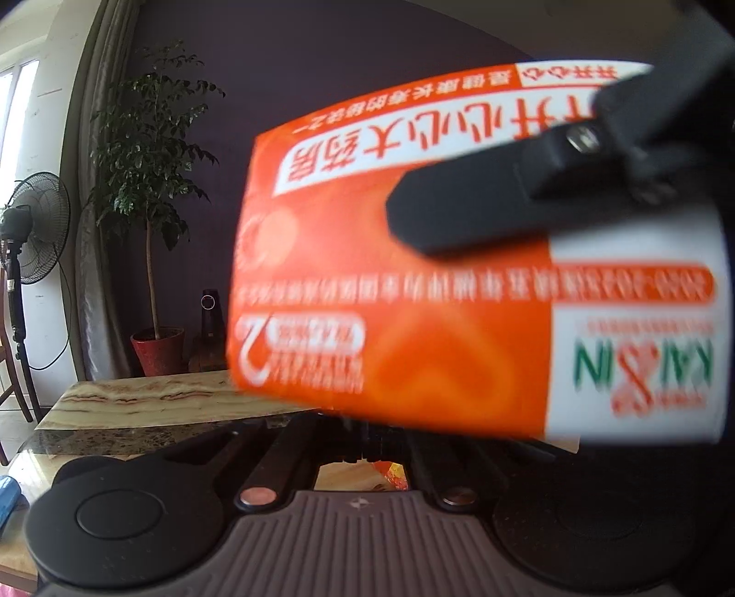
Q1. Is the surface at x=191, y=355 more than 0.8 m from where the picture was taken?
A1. yes

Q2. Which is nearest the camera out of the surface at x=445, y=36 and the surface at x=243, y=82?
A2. surface at x=243, y=82

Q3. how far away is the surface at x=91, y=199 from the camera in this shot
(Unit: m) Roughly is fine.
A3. 1.2

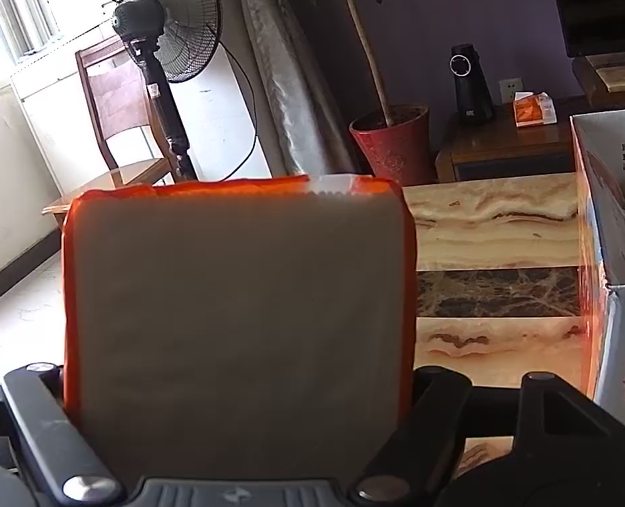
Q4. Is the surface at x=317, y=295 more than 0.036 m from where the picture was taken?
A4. yes

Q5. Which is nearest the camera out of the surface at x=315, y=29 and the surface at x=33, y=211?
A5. surface at x=315, y=29

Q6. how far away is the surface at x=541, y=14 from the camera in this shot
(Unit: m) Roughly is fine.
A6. 1.4

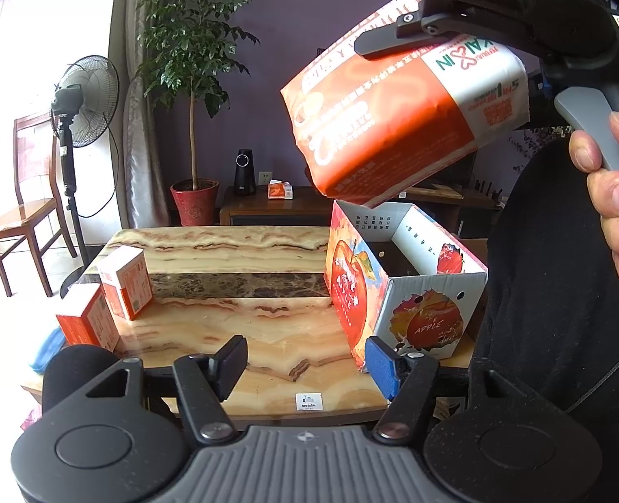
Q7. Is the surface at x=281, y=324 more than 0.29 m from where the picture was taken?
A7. yes

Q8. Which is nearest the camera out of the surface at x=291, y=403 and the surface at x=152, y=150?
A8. surface at x=291, y=403

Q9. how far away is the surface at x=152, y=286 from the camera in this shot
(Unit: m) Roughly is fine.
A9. 0.7

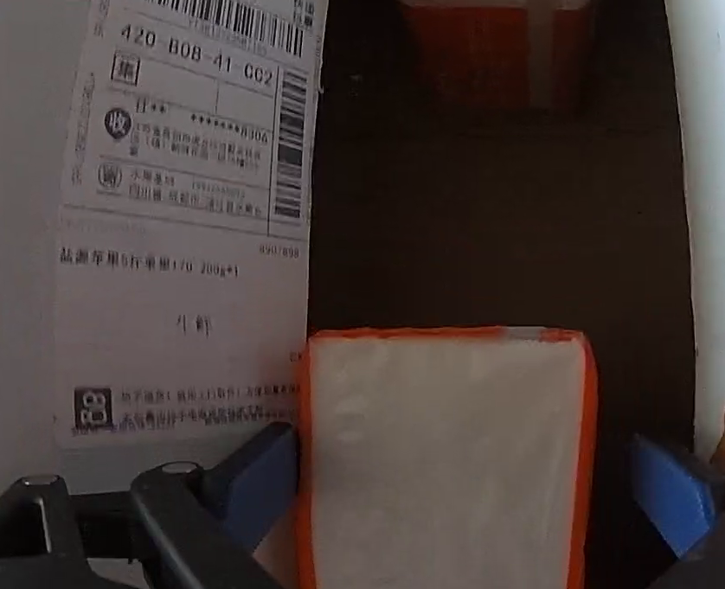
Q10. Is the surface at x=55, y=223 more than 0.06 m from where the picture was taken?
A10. yes

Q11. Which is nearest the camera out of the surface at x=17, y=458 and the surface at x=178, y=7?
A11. surface at x=17, y=458

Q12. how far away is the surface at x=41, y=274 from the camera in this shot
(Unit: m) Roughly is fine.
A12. 0.1

